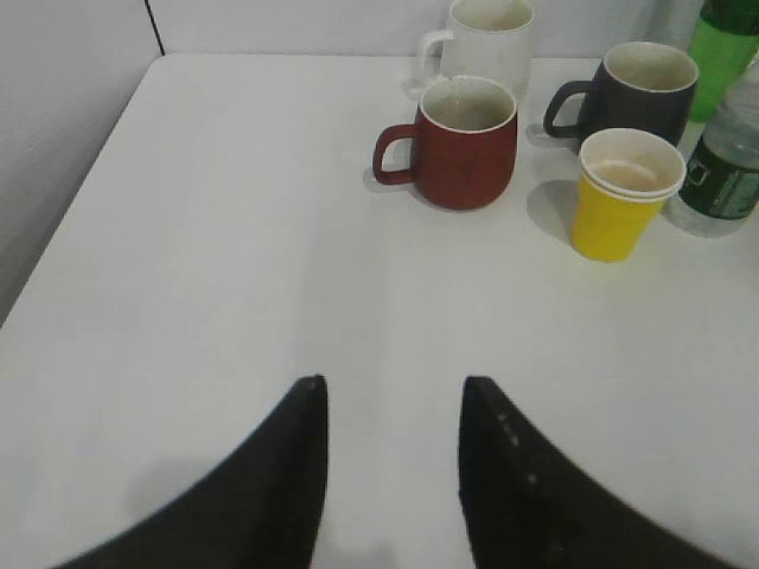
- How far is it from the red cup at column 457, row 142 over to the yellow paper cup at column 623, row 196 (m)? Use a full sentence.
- The straight-line distance between the red cup at column 457, row 142 and the yellow paper cup at column 623, row 196 is 0.125 m.
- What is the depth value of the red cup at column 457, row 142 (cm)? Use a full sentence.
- The red cup at column 457, row 142 is at a depth of 44.5 cm.
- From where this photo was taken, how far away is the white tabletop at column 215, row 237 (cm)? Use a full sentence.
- The camera is separated from the white tabletop at column 215, row 237 by 47.7 cm.
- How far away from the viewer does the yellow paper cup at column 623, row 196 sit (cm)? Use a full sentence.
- The distance from the camera to the yellow paper cup at column 623, row 196 is 39.8 cm.
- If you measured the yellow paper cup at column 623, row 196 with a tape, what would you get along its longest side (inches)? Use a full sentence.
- Measured end to end, the yellow paper cup at column 623, row 196 is approximately 3.8 in.
